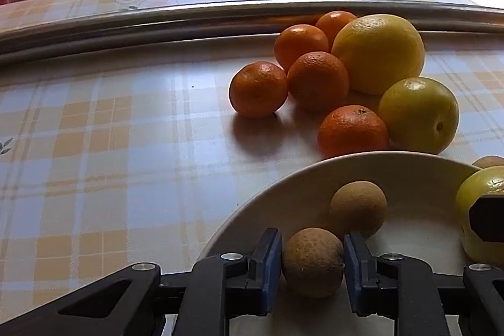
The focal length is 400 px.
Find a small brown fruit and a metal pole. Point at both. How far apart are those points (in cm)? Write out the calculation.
Small brown fruit: pixel (313, 263), depth ≈ 13.7 cm
Metal pole: pixel (103, 39), depth ≈ 26.4 cm
Gap across the image ≈ 19.5 cm
Depth gap = 26.4 - 13.7 = 12.7 cm
Straight-line distance = √(gap across the image² + depth gap²) = √(19.5² + 12.7²) = 23.3 cm
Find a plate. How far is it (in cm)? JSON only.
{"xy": [264, 211], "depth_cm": 16.5}
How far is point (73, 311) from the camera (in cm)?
7.0
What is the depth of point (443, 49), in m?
0.339
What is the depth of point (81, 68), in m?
0.258
